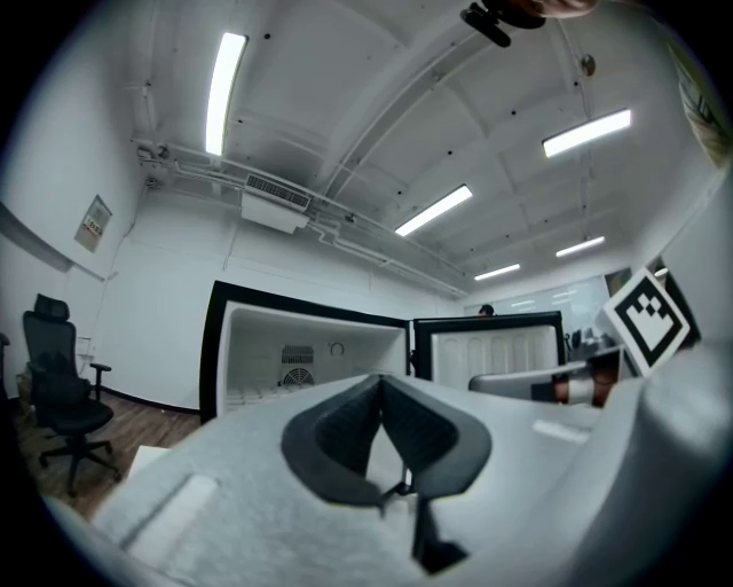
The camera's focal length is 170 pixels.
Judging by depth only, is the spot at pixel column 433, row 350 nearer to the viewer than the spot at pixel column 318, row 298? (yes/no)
yes
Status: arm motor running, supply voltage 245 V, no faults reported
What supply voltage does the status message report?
245 V
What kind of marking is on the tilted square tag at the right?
A black-and-white blocky pattern
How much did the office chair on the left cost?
Can't tell from the photo
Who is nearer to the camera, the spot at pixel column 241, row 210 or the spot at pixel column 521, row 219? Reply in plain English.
The spot at pixel column 241, row 210.
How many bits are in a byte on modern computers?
Eight
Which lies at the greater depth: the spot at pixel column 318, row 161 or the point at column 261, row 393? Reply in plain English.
The farther one is the spot at pixel column 318, row 161.
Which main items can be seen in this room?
Office chair, open fridge-like box, ceiling lights, gripper, wall-mounted unit, marker tag
